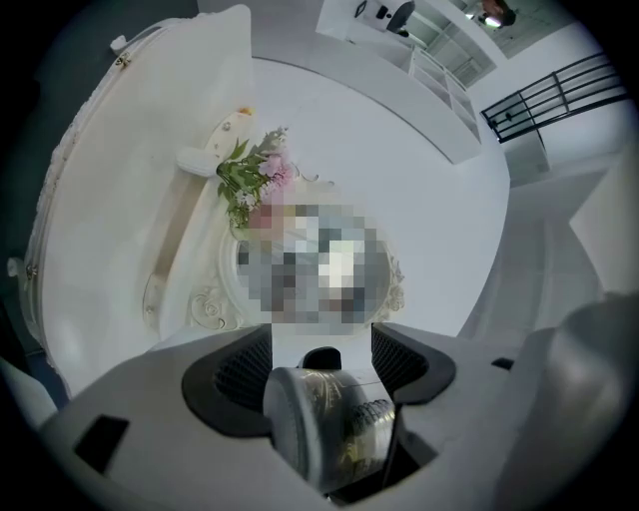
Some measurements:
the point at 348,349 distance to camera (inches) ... 21
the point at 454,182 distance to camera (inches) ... 30
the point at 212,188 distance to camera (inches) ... 13
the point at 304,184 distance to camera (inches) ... 19
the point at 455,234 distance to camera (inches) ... 28
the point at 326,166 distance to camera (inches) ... 20
